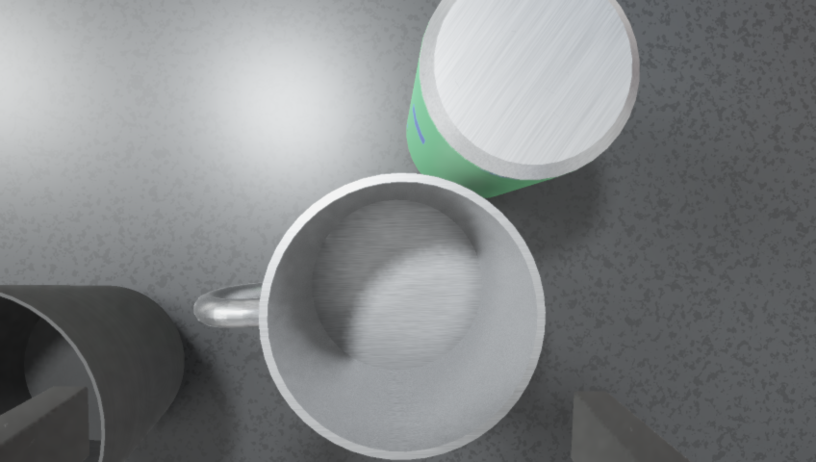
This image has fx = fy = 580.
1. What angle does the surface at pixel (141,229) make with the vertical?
Roughly 90°
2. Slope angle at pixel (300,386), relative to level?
Roughly 90°
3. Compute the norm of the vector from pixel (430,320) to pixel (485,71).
Roughly 14.8 centimeters
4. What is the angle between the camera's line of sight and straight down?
Roughly 2°
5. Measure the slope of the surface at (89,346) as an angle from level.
Roughly 85°
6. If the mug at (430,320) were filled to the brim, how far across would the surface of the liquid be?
Roughly 8.4 centimeters
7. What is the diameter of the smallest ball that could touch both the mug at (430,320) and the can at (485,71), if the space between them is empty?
Roughly 0.6 centimeters
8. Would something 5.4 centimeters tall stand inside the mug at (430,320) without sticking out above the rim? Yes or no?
Yes
